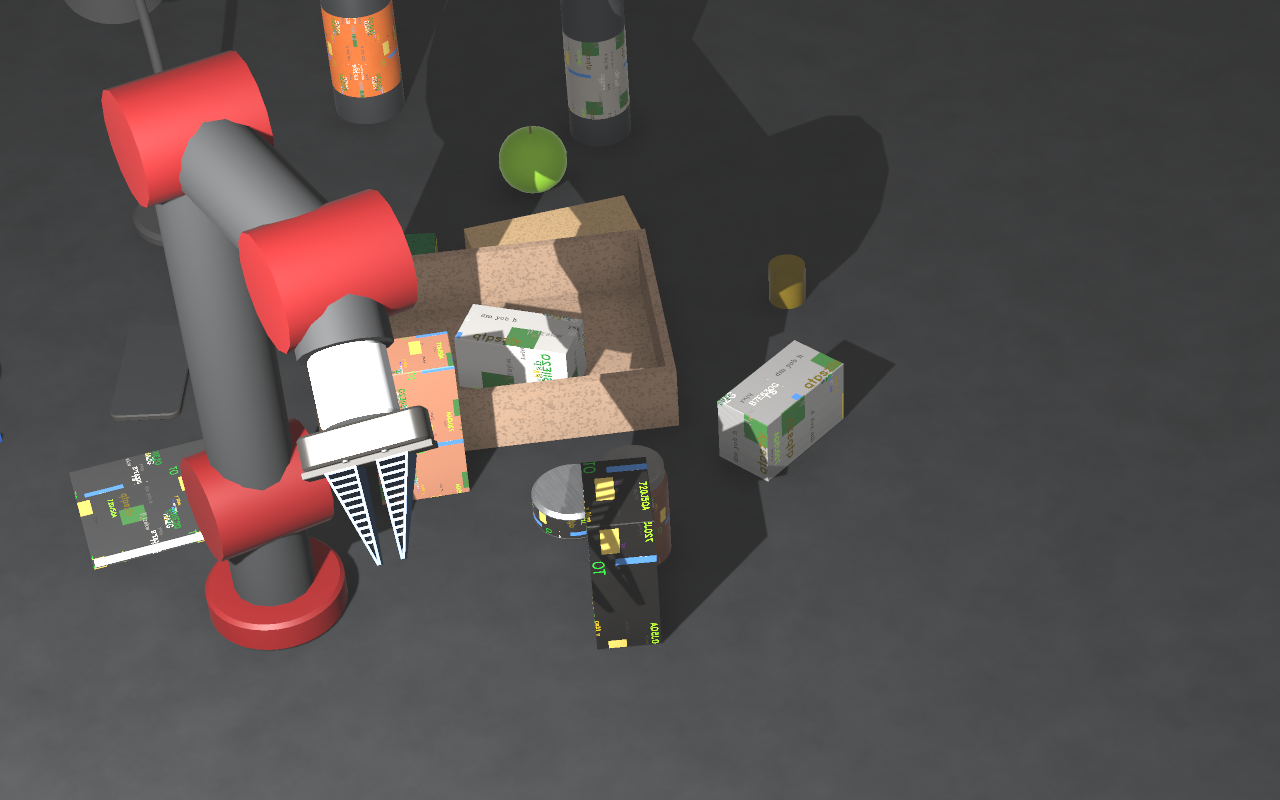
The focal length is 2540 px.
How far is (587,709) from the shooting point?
241.9cm

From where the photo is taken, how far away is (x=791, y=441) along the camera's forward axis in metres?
2.659

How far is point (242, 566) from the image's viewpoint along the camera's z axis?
8.110 ft

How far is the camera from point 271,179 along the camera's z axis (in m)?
2.108

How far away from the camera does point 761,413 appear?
2.622 meters

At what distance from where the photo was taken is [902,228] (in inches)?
117.59

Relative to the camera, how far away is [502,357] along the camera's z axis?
275.1 centimetres

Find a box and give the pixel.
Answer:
[781, 410]

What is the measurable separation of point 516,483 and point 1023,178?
0.785 m

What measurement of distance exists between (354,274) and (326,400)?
105mm

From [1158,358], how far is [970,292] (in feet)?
0.762

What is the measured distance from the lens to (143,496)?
2665 millimetres

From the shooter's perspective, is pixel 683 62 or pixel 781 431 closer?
pixel 781 431

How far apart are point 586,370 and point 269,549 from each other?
497mm

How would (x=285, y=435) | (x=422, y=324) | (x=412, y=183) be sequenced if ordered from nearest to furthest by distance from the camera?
(x=285, y=435) < (x=422, y=324) < (x=412, y=183)

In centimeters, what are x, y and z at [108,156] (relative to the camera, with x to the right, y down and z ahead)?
(-66.5, -30.5, 318.5)

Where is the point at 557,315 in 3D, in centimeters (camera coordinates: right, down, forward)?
(-9.4, -9.6, 288.6)

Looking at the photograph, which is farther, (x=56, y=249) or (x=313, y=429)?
(x=56, y=249)
